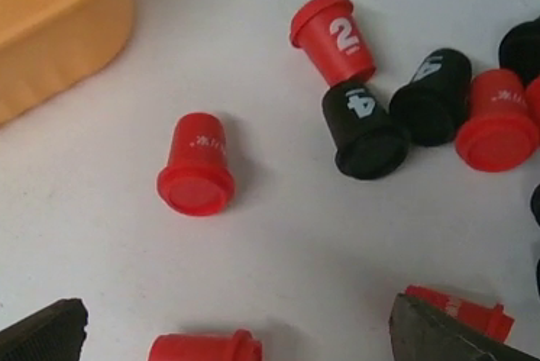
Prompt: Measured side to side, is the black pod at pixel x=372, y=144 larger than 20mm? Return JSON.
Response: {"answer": true}

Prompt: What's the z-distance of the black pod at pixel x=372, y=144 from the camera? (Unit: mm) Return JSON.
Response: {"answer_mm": 258}

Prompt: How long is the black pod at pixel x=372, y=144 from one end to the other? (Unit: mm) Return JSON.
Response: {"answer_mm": 48}

